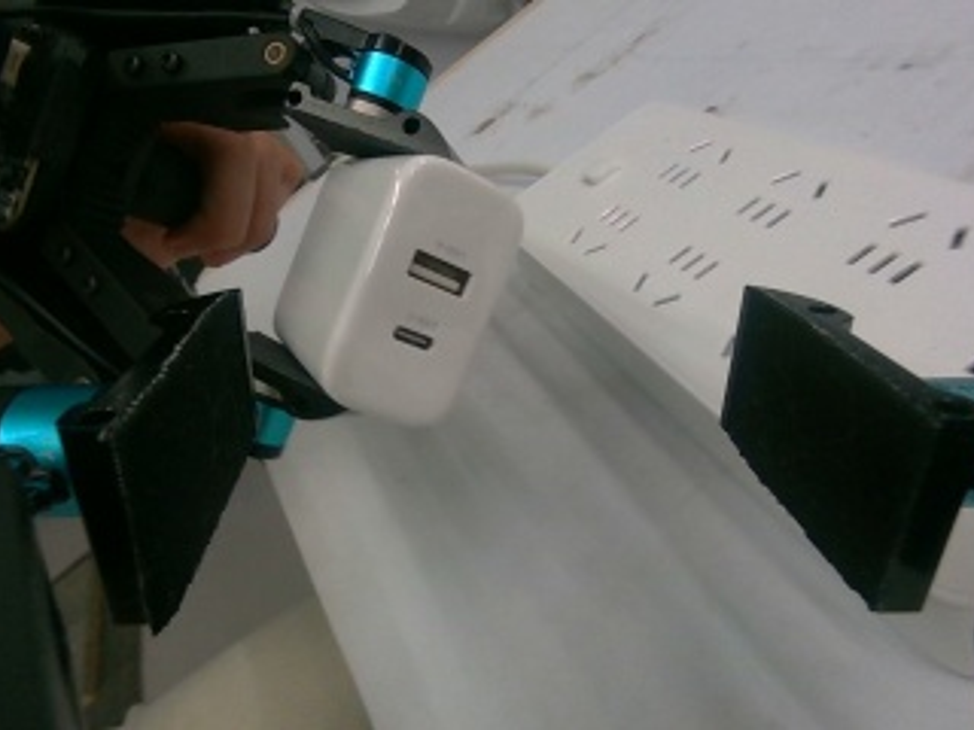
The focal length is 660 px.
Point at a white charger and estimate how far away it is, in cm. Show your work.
Position in the image: (403, 260)
Edge pixels: (345, 406), (443, 160)
Size in the image = sqrt((443 - 345)**2 + (406 - 160)**2) = 265 px
Physical size ~ 4.7 cm
Distance = focal length * physical size / size in the image = 660 * 4.7 / 265 = 11.7 cm
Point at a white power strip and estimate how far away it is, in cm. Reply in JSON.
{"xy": [695, 208], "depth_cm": 21.1}
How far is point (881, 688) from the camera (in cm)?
12.9
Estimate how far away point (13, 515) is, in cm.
6.2
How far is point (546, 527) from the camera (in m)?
0.20
